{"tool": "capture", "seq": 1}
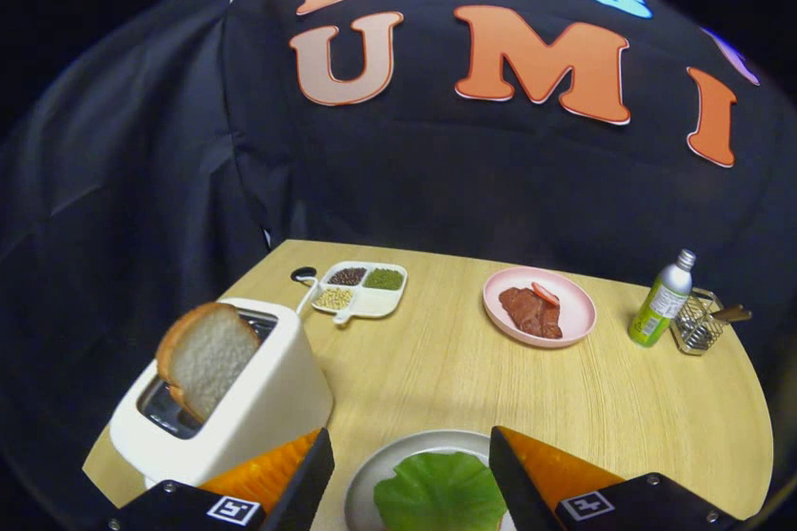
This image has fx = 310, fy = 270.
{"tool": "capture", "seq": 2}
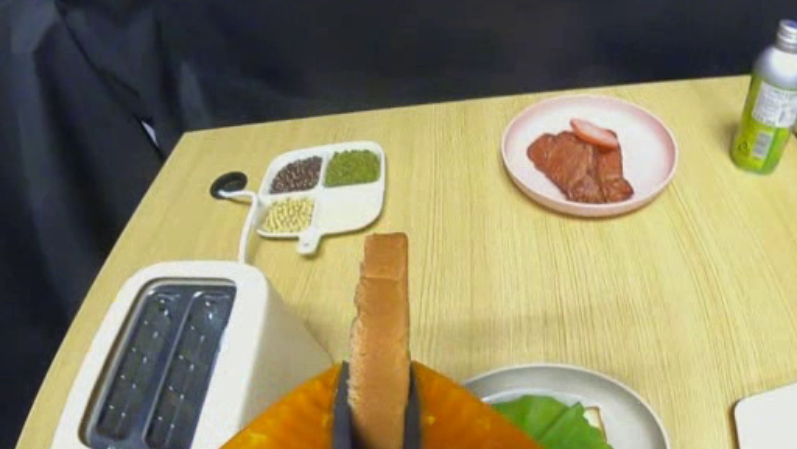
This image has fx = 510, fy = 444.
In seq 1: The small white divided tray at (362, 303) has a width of 16.6 centimeters.
